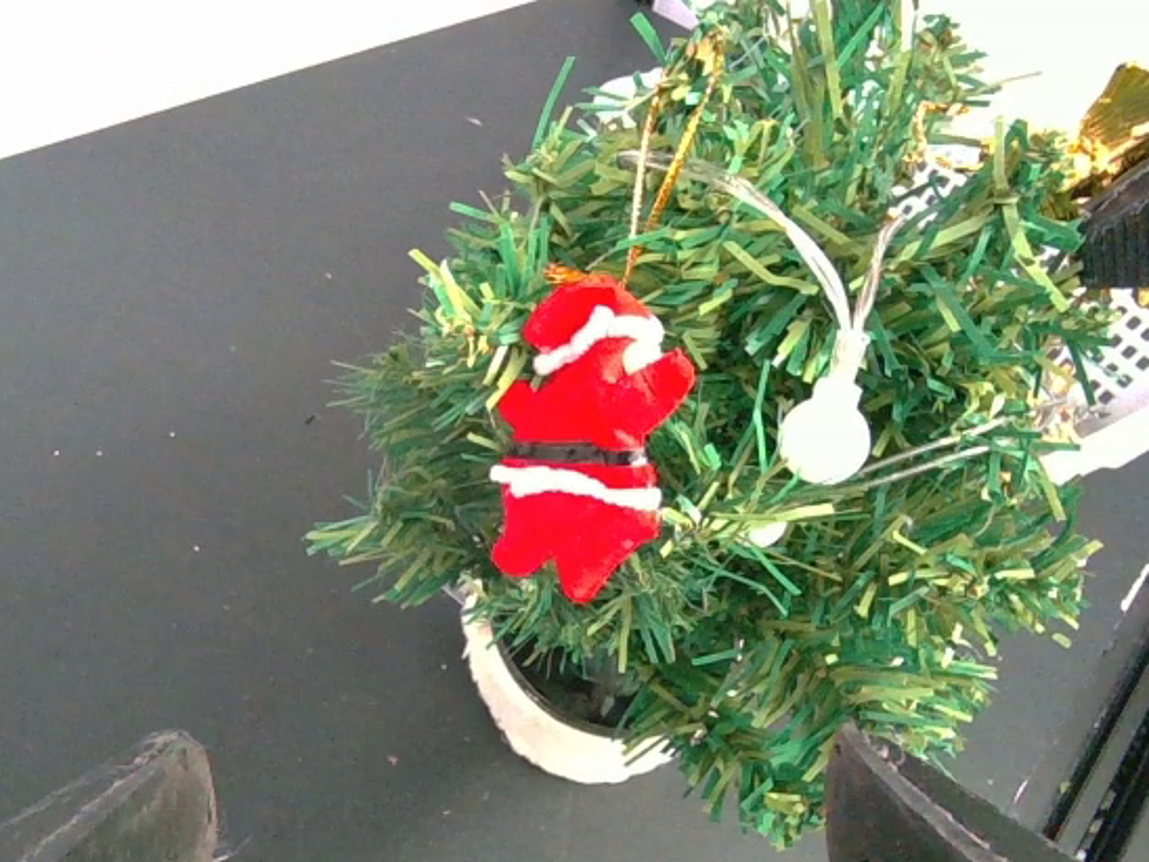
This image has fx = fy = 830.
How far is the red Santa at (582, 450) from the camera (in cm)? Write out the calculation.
Physical span: about 5.1 cm
Opposite edges: (556, 565), (621, 287)
Span in pixels = sqrt((621 - 556)^2 + (565 - 287)^2) = 285 px
Distance = focal length * physical span / span in pixels = 830 * 5.1 / 285 = 14.9 cm
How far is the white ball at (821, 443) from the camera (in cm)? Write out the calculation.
Physical span: about 1.6 cm
Opposite edges: (795, 473), (857, 404)
Span in pixels = sqrt((857 - 795)^2 + (473 - 404)^2) = 93 px
Distance = focal length * physical span / span in pixels = 830 * 1.6 / 93 = 14.3 cm
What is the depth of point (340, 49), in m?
0.696
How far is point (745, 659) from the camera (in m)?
0.207
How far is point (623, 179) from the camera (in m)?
0.154
